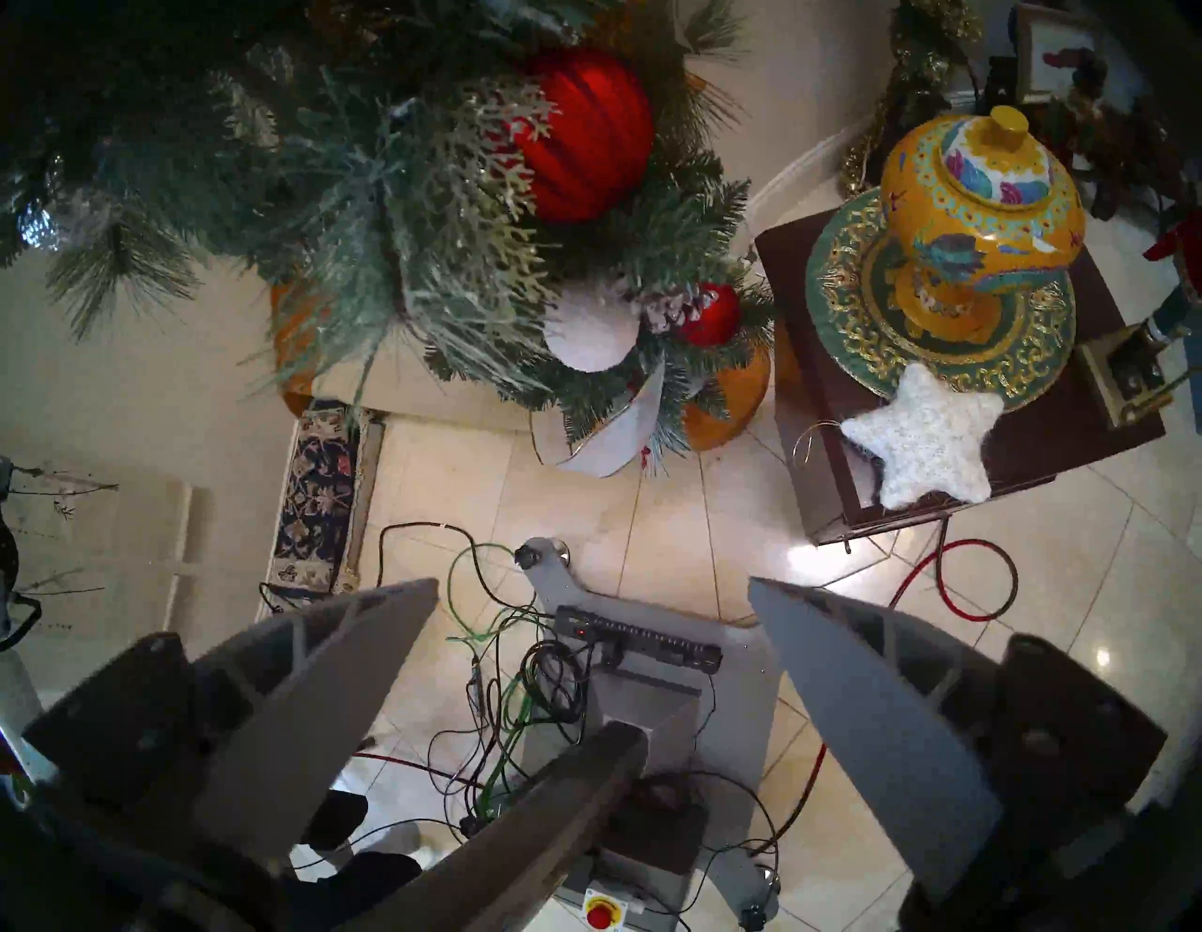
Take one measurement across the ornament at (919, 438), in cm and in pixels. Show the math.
True span ≈ 11.1 cm
Edge pixels: (840, 425), (982, 449)
Span in the image = √((982 - 840)² + (449 - 425)²) = 144 px
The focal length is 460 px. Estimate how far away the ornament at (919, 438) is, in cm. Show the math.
Distance from the camera = focal length × true span / span in the image = 460 × 11.1 / 144 = 35.5 cm
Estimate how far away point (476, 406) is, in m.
1.34
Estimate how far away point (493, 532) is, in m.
1.32
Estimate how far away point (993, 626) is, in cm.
81.8
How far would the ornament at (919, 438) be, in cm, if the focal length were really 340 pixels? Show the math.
Distance from the camera = focal length × true span / span in the image = 340 × 11.1 / 144 = 26.2 cm
